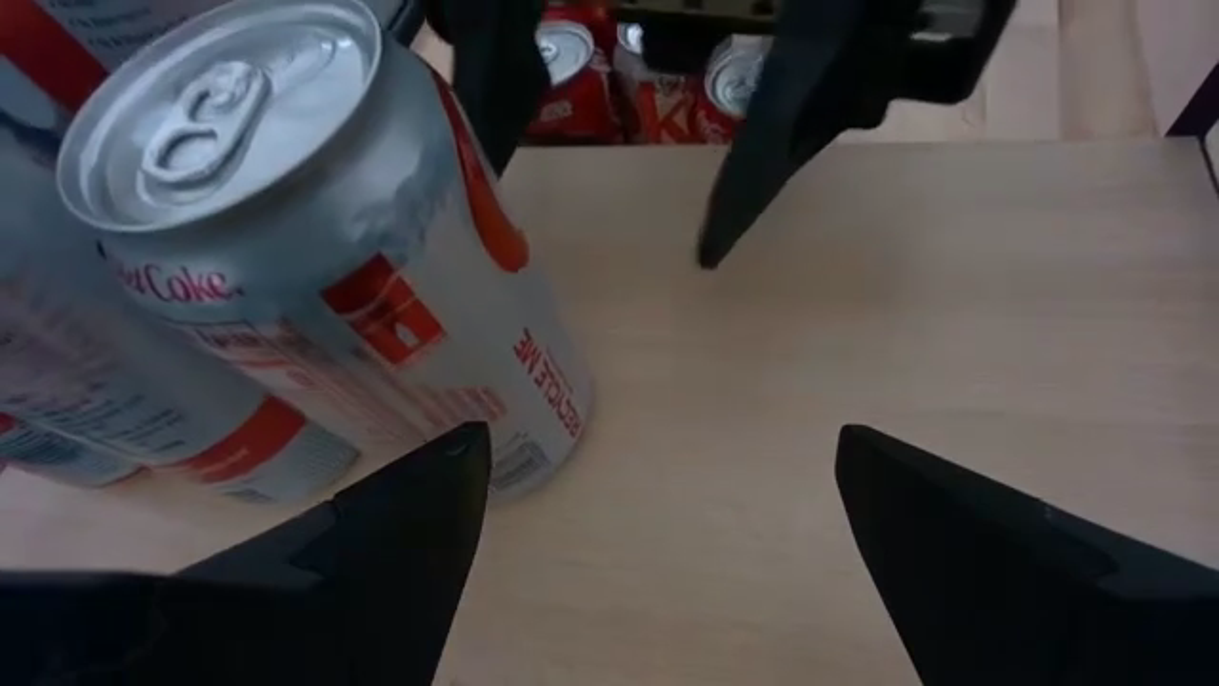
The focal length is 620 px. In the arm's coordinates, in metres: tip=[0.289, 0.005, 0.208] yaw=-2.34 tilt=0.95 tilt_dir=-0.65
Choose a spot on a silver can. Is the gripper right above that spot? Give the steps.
Silver can: at (364, 269)
Spot straight below the gripper: (696, 560)
Error right in the picture ≈ -0.042 m
Error up in the picture ≈ 0.019 m
Picture right, in the arm's axes = (cos(yaw), sin(yaw)) = (cos(-2.34), sin(-2.34)) = (-0.696, -0.718)
Picture up, in the arm's axes = (-sin(yaw), cos(yaw)) = (0.718, -0.696)
Move = error right * picture right + error up * picture up = -0.042 * (-0.696, -0.718) + 0.019 * (0.718, -0.696) = (0.043, 0.017) m
New position = tip + move = (0.289, 0.005) + (0.043, 0.017) = (0.332, 0.022) m
Length of the move = sqrt(0.043^2 + 0.017^2) = 0.046 m
Lined up (within 0.02 m)? 0.046 >= 0.02, so no
